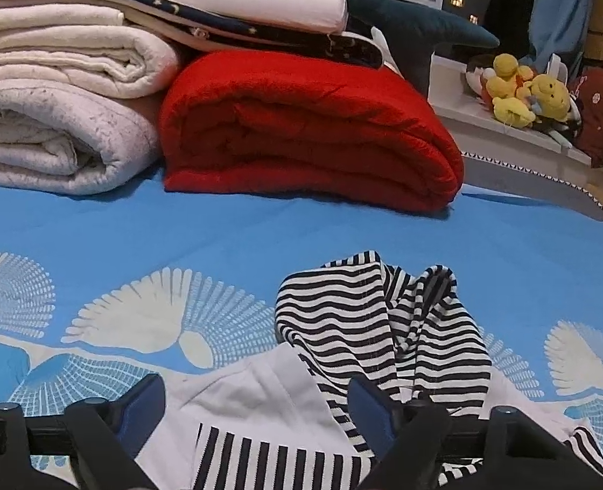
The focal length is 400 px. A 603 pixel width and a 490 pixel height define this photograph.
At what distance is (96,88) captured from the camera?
24.74 inches

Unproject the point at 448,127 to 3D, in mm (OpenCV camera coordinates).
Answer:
(473, -379, 1186)

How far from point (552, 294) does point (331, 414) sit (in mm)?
496

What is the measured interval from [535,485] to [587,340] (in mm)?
620

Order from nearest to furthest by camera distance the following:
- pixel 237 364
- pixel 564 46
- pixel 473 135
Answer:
pixel 237 364, pixel 473 135, pixel 564 46

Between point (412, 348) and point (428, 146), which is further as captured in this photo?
point (428, 146)

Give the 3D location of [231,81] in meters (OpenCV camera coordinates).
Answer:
(-0.107, -0.265, 0.600)

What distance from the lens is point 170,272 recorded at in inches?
19.86

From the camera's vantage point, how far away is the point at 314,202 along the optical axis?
0.735 meters

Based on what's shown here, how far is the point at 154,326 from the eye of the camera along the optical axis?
0.417 metres

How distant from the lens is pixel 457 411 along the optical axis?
36.4 cm

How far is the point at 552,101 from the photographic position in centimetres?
117.1

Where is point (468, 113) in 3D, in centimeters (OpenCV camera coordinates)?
(54.5, -43.3, 117.6)

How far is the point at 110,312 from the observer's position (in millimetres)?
423

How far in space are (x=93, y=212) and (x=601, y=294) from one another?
959 mm

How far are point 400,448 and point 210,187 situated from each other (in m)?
0.676

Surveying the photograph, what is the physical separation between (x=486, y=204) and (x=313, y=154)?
468 mm

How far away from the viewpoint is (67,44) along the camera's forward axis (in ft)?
1.930

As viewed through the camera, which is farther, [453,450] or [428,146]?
[428,146]

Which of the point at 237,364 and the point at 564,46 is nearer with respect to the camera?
the point at 237,364

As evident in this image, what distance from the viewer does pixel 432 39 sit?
0.752 meters

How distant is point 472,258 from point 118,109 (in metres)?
0.676

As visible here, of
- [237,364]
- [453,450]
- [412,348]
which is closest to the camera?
[453,450]
